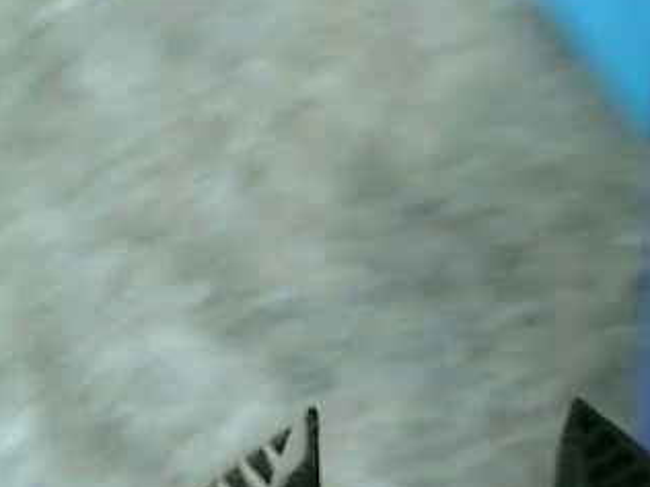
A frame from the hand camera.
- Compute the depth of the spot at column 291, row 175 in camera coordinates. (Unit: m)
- 0.14 m.
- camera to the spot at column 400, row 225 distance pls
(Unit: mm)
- 140 mm.
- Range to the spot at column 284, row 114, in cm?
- 14 cm.
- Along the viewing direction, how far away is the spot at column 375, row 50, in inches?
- 6 in.
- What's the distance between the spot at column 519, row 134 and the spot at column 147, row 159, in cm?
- 6 cm.
